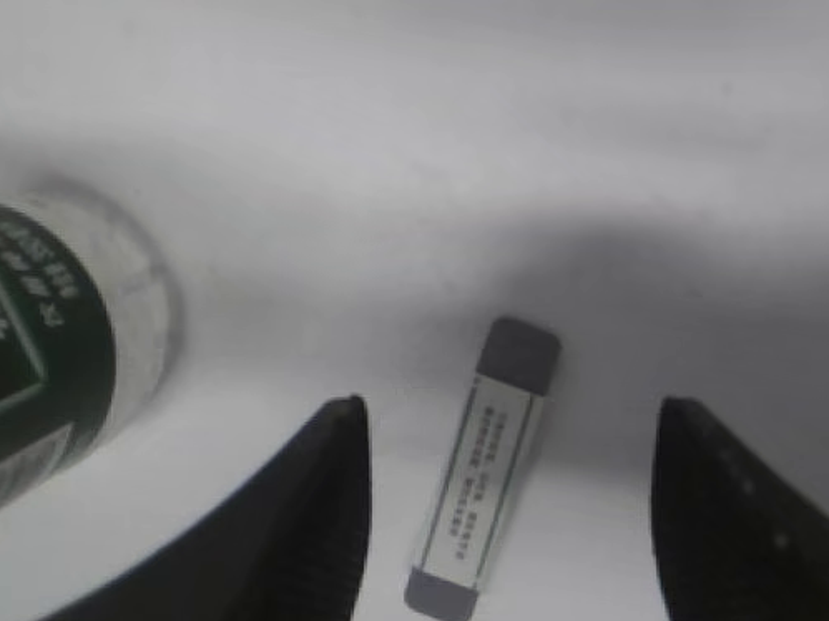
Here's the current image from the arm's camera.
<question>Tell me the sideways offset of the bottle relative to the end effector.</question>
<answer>My estimate is 7.5 centimetres to the left.</answer>
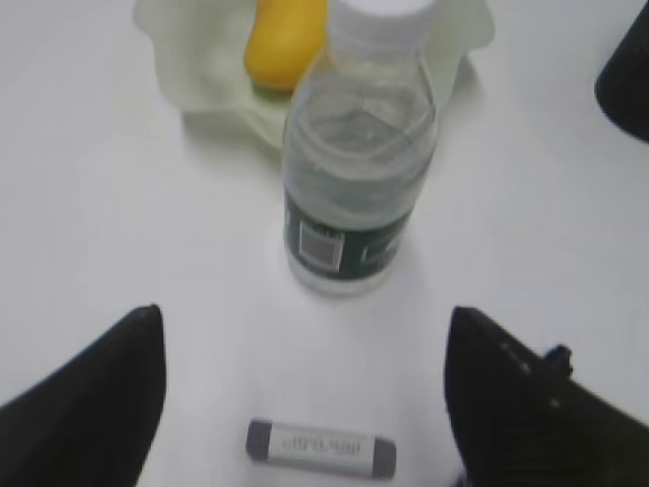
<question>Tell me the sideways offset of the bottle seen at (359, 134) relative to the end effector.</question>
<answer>My estimate is 2.0 centimetres to the right.</answer>
